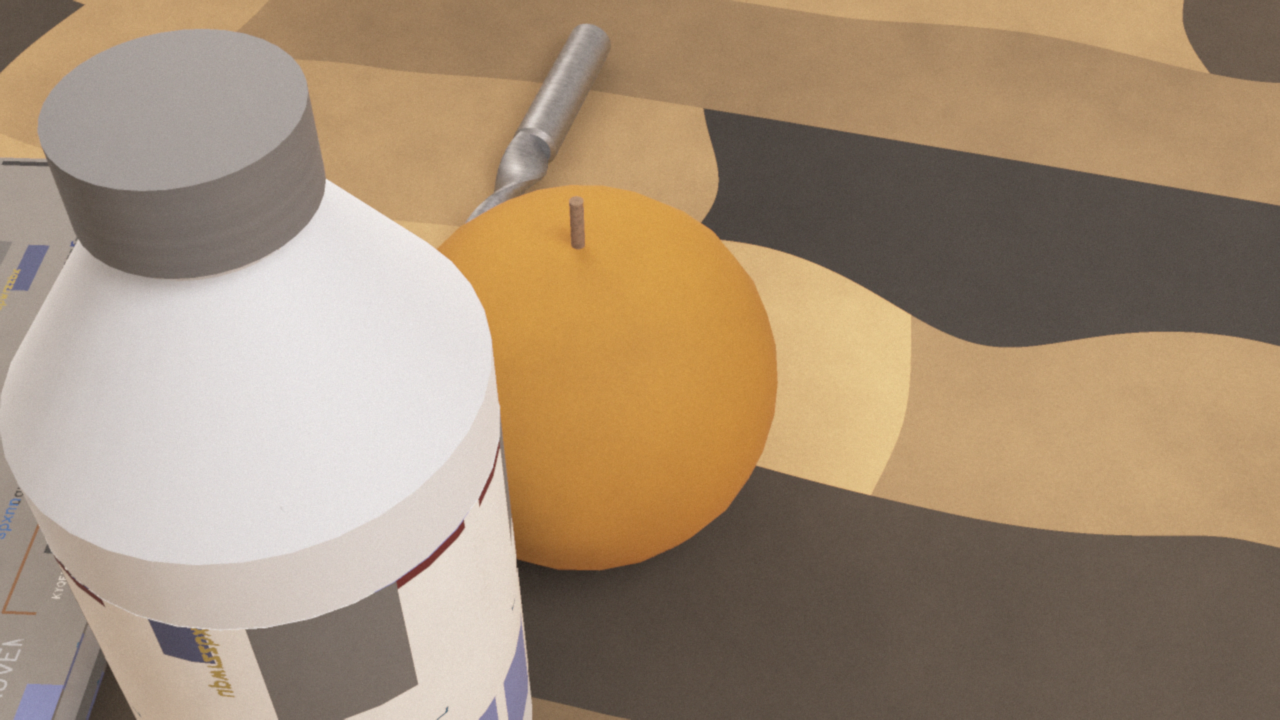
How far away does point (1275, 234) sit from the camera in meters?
0.36

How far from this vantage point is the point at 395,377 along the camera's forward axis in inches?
7.13

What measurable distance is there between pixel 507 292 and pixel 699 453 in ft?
0.14

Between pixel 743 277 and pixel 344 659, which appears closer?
pixel 344 659

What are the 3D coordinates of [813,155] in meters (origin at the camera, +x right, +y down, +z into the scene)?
(0.046, -0.054, 0.384)

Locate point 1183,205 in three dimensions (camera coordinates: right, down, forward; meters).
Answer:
(0.138, -0.039, 0.370)

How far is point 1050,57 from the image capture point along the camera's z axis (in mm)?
414

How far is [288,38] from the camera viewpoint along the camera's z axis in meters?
0.42

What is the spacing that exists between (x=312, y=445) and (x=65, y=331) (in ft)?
0.11

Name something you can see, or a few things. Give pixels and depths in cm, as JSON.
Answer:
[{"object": "bottle", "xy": [259, 411], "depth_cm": 17.2}]

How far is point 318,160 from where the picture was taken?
0.562 feet

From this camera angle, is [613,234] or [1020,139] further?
[1020,139]

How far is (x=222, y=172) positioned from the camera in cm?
15.7

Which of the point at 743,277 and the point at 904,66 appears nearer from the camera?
the point at 743,277

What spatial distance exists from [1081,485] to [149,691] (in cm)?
19.4

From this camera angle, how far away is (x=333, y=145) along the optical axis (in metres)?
0.39

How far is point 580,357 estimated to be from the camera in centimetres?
24.7

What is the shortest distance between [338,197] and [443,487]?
1.55 inches
